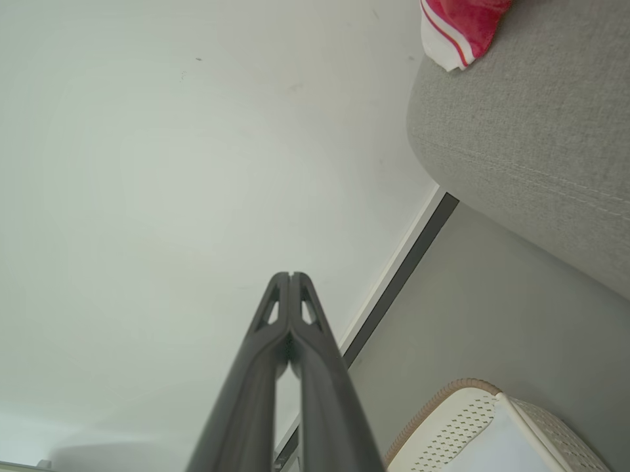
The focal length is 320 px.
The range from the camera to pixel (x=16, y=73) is 49.0 centimetres.
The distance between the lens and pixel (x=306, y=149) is 63.8 centimetres.
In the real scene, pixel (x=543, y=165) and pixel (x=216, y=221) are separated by 57.1 centimetres, point to point.
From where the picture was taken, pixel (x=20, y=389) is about 74.1 centimetres away.
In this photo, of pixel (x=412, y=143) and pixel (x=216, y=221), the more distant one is pixel (x=216, y=221).
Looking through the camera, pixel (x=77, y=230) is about 61.4 centimetres away.
